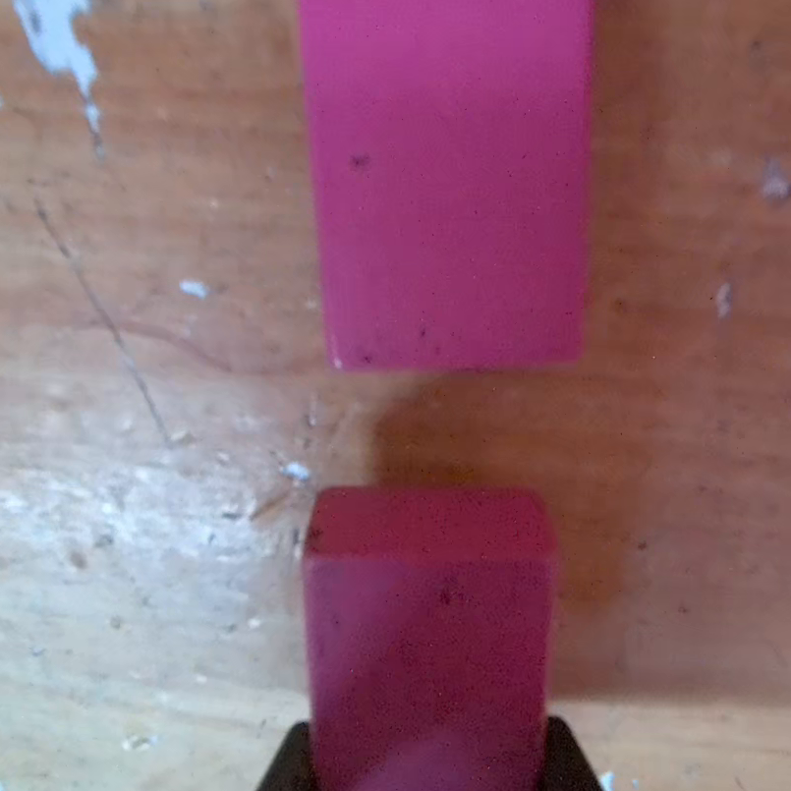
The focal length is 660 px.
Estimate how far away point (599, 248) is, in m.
0.08
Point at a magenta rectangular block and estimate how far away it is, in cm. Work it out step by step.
Position in the image: (426, 564)
Endpoints: (312, 717), (544, 720)
Apparent span = √((544 − 312)² + (720 − 717)²) = 232 px
Physical span ≈ 2.8 cm
Depth = focal length × physical span / apparent span = 660 × 2.8 / 232 = 8.0 cm
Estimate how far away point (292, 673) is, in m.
0.10
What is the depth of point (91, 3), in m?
0.08
